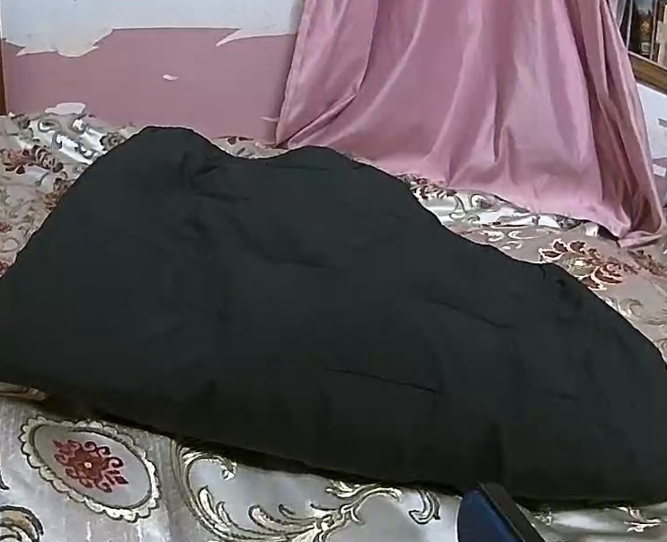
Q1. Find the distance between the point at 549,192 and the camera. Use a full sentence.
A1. The distance between the lens and the point at 549,192 is 1444 mm.

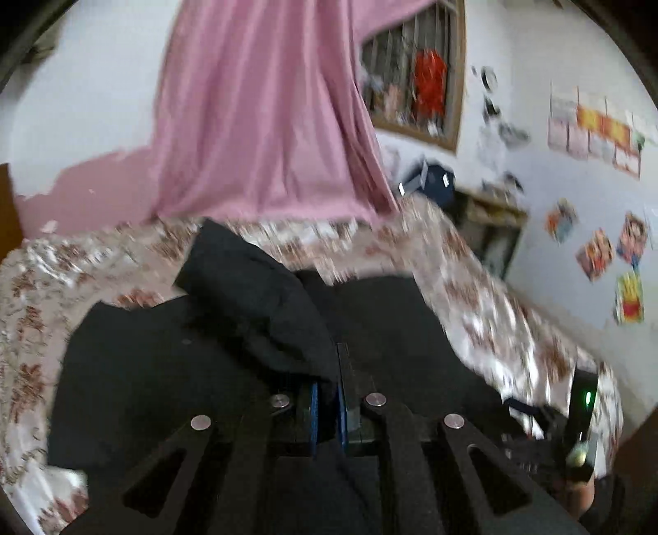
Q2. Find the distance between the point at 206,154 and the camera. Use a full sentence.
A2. The distance between the lens and the point at 206,154 is 822 mm.

